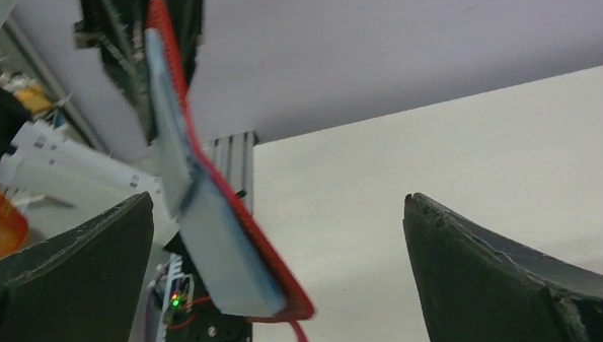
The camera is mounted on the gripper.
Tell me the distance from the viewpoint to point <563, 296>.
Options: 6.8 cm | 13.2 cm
6.8 cm
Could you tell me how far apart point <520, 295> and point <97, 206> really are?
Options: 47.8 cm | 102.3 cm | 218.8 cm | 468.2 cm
47.8 cm
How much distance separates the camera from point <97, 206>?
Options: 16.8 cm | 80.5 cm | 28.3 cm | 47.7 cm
47.7 cm
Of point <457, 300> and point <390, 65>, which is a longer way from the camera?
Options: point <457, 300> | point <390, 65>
point <390, 65>
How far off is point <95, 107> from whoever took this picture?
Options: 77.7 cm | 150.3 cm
77.7 cm
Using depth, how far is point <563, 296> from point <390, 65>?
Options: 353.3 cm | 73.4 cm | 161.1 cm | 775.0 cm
73.4 cm
